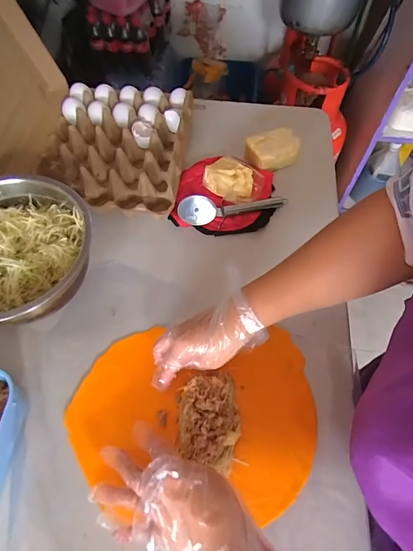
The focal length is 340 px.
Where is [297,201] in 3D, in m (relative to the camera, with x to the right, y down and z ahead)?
(0.251, -0.203, 0.939)

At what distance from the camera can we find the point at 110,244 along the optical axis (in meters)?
0.52

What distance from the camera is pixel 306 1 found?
1082 millimetres

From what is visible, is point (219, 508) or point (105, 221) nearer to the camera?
point (219, 508)

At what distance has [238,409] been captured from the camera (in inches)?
16.46

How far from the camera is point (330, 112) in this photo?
114.7cm

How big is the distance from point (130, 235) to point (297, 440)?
0.37m

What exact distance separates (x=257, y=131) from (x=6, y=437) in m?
0.70

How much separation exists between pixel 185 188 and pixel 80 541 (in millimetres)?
490

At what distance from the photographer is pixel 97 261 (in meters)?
0.50

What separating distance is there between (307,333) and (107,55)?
1.23 meters

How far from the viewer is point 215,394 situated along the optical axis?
1.302ft

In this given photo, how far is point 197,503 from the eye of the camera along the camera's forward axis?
305 mm

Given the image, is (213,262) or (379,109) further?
(379,109)

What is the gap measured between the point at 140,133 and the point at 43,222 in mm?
243

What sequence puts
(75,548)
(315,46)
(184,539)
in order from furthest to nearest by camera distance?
(315,46), (75,548), (184,539)

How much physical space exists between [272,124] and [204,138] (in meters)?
0.15

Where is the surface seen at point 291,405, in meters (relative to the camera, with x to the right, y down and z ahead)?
(0.107, 0.162, 0.424)

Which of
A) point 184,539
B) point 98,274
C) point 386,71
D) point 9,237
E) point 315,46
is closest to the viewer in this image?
point 184,539

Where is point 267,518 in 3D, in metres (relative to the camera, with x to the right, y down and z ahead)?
(0.066, 0.261, 0.365)

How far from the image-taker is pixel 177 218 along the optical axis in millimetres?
551

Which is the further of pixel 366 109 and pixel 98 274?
pixel 366 109

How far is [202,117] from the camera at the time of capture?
725 millimetres
